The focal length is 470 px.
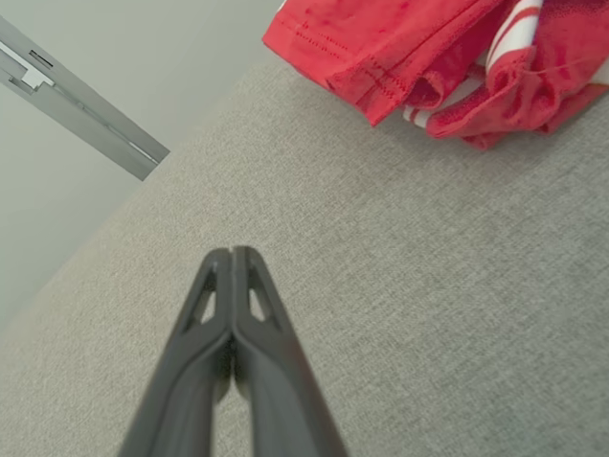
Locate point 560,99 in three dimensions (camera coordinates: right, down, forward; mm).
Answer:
(87, -45, 178)

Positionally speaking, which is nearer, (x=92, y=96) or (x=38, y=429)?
(x=38, y=429)

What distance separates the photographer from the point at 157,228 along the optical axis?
1.128ft

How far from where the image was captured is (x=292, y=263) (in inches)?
9.30

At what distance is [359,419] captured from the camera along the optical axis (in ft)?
0.585

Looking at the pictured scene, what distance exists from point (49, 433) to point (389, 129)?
0.932 feet

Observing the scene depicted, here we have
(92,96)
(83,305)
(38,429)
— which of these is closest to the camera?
(38,429)

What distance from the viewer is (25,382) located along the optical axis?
0.357 meters

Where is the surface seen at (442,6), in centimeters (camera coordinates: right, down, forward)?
(4.9, -8.0, 18.0)

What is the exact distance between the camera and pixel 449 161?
0.212m

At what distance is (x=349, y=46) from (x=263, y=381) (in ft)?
0.581

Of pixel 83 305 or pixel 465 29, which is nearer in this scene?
pixel 465 29

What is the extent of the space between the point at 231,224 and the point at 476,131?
14.9 cm

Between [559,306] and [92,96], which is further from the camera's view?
[92,96]

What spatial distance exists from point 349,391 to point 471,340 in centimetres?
4.7

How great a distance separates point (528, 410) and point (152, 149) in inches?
27.29

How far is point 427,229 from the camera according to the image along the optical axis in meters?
0.202

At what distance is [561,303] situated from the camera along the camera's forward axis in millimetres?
162

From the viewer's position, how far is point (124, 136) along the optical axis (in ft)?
2.350

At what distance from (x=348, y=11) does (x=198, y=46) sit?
1.715 ft

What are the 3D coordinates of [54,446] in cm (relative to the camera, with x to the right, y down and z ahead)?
(-15.8, 14.0, 28.0)

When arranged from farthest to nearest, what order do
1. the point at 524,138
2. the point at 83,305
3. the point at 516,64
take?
the point at 83,305, the point at 524,138, the point at 516,64

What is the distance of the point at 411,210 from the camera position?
8.30 inches
